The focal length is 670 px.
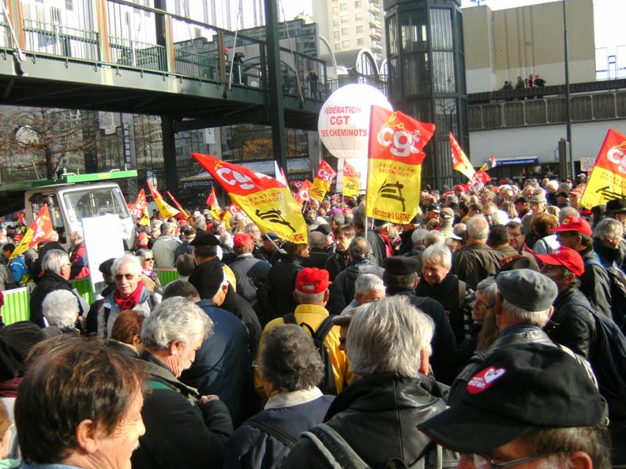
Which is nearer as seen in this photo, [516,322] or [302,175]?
[516,322]

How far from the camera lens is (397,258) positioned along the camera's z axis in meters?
4.86

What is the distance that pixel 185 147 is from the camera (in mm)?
52916

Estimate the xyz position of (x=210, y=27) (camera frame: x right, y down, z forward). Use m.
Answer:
(-3.72, -7.53, 24.36)

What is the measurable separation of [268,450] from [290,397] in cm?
28

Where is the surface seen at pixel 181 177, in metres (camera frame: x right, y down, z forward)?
(-9.18, -3.98, 47.08)

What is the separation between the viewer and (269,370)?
10.3ft

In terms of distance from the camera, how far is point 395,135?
25.1ft

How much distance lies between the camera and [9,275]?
10.5 metres

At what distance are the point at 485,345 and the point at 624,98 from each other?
36.4 m

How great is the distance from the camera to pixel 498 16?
5123cm

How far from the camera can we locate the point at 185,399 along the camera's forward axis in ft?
10.1

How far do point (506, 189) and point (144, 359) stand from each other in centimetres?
1059

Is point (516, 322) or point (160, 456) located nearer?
point (160, 456)

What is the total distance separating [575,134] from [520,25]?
1789cm

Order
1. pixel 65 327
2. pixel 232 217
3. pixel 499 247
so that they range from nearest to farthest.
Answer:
pixel 65 327, pixel 499 247, pixel 232 217

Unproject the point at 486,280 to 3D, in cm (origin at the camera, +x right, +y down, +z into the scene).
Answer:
(116, 31, 451)

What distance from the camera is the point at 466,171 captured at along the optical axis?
15271 mm

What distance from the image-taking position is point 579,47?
4831cm

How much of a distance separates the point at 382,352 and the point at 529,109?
3757 centimetres

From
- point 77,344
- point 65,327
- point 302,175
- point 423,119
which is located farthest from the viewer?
point 302,175

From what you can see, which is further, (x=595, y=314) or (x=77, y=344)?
(x=595, y=314)

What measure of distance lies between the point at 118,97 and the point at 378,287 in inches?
899
